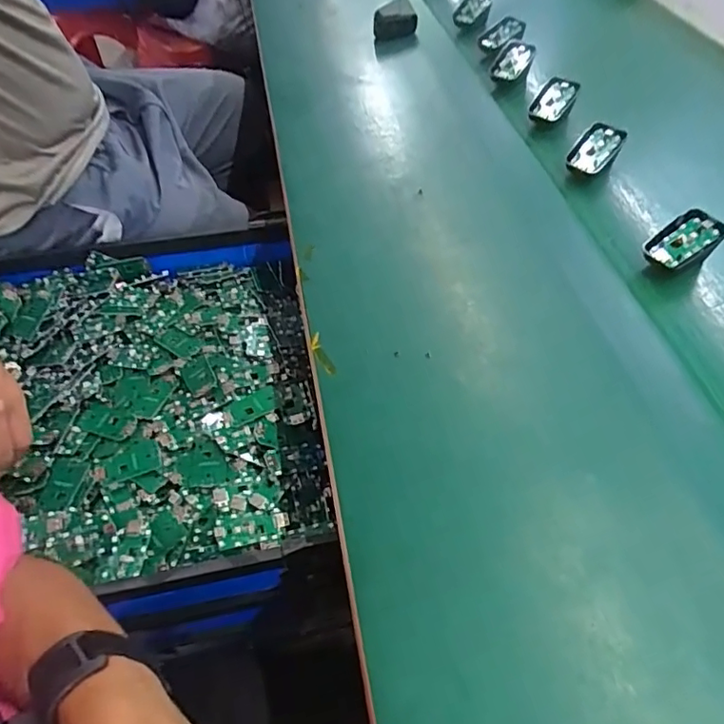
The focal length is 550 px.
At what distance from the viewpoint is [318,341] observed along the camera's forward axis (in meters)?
0.482

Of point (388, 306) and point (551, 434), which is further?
point (388, 306)

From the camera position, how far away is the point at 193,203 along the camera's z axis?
793mm

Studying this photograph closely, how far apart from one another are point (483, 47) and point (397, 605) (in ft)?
2.730

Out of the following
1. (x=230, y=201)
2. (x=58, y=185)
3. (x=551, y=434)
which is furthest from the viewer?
(x=230, y=201)

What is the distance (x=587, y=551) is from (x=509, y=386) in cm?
13.6

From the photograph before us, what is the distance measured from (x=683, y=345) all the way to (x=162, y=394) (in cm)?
50.9

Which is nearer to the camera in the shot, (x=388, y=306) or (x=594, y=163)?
(x=388, y=306)

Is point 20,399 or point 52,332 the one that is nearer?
point 20,399

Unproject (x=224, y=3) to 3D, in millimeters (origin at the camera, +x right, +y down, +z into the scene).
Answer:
(-351, -915, 1458)

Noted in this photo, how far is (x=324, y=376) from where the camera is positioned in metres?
0.459

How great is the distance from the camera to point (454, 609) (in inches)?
13.36

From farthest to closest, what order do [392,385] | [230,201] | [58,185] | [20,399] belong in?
[230,201] > [58,185] > [20,399] > [392,385]

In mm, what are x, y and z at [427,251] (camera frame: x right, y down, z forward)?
(65, -109, 547)

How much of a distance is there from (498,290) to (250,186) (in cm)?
71.7

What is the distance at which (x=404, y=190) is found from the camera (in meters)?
0.607

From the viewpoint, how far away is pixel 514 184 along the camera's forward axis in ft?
2.101

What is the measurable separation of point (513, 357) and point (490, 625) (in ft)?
0.688

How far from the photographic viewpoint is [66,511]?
1.651ft

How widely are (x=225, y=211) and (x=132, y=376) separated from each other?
0.308 meters

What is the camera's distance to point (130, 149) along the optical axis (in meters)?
0.782

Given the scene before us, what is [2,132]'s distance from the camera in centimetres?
65.0

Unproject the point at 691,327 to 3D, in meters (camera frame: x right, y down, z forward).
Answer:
(0.291, -0.030, 0.480)
